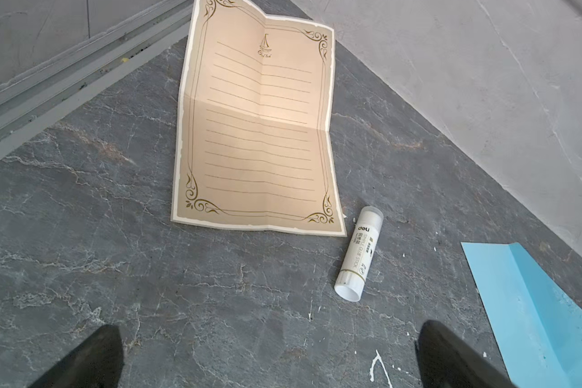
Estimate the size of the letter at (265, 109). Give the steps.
Physical span ≈ 25.3 cm
Edge pixels: (258, 230), (271, 15)
Span in the image = √((271 − 258)² + (230 − 15)²) = 215 px
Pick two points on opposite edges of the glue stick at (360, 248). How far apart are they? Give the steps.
Physical span ≈ 9.9 cm
Edge pixels: (345, 299), (373, 207)
Span in the image = √((373 − 345)² + (299 − 207)²) = 96 px
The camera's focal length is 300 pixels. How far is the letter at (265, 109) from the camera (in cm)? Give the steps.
Depth = focal length × physical span / span in the image = 300 × 25.3 / 215 = 35.3 cm
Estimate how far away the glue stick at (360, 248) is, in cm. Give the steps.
Depth = focal length × physical span / span in the image = 300 × 9.9 / 96 = 30.9 cm
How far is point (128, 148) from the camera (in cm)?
27.3
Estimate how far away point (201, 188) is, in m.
0.282
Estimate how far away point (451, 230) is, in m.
0.414
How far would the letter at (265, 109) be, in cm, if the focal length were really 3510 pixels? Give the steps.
Depth = focal length × physical span / span in the image = 3510 × 25.3 / 215 = 413.0 cm
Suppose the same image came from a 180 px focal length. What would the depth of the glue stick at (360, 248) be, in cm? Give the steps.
Depth = focal length × physical span / span in the image = 180 × 9.9 / 96 = 18.6 cm
